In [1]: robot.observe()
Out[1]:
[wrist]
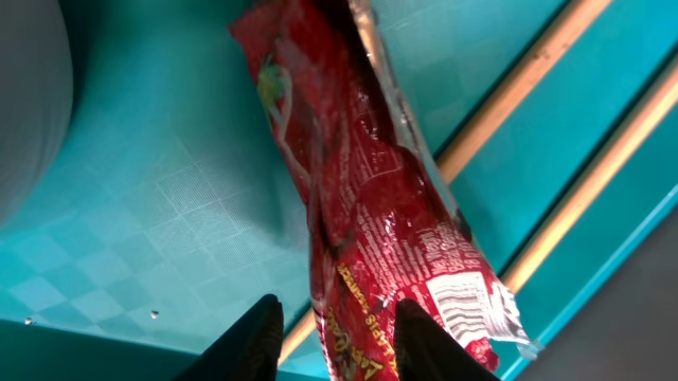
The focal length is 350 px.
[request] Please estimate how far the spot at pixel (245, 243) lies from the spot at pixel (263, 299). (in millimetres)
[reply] About 26 millimetres.
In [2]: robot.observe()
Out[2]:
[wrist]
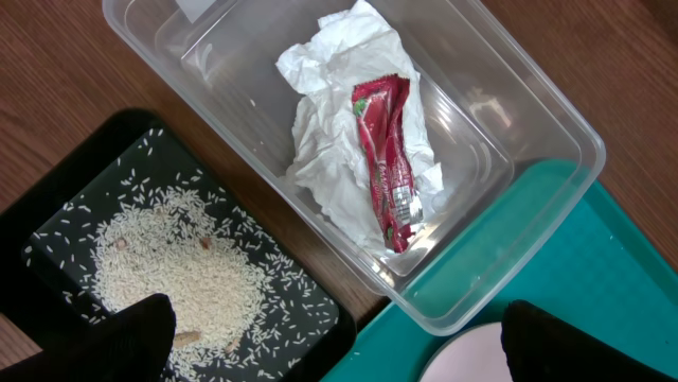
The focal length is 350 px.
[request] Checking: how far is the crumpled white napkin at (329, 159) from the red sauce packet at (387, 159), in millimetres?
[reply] About 45 millimetres.
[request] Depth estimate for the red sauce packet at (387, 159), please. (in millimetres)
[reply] About 271 millimetres.
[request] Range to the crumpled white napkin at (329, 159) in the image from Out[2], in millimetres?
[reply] About 270 millimetres.
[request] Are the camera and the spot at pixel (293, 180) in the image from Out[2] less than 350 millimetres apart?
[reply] Yep.
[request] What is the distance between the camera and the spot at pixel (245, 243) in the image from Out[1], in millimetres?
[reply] About 109 millimetres.
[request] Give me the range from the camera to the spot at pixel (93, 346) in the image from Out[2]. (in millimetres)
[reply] About 65 millimetres.
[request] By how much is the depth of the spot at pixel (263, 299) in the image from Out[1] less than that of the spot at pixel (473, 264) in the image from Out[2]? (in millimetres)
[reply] 243 millimetres.
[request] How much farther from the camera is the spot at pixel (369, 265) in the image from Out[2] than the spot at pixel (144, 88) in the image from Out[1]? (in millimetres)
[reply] 240 millimetres.
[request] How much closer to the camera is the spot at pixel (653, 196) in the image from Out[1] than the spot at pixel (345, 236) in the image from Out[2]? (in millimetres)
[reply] 186 millimetres.
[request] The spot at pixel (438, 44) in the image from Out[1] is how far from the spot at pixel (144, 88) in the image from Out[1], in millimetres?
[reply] About 75 millimetres.
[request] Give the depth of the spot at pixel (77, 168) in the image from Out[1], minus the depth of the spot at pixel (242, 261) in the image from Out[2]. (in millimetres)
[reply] -221 millimetres.
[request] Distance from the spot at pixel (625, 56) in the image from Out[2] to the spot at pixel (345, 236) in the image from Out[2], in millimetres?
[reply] About 359 millimetres.
